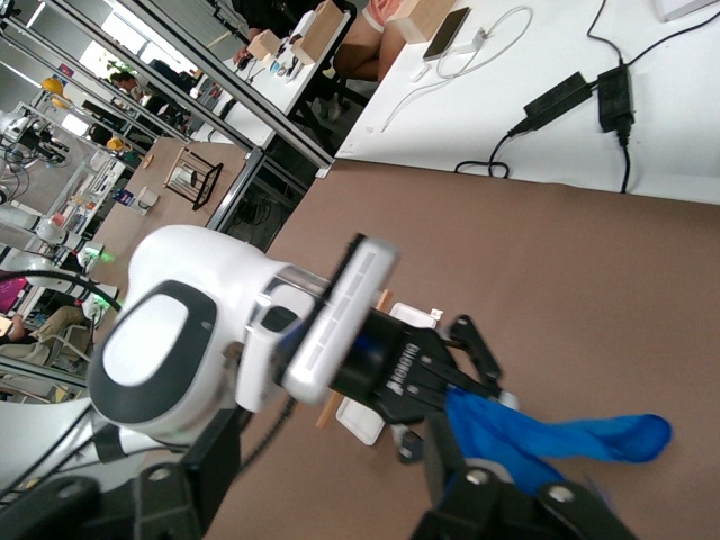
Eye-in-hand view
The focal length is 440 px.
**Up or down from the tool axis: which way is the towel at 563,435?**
Down.

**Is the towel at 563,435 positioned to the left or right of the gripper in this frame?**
Right.

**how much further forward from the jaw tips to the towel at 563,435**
15.5 centimeters.

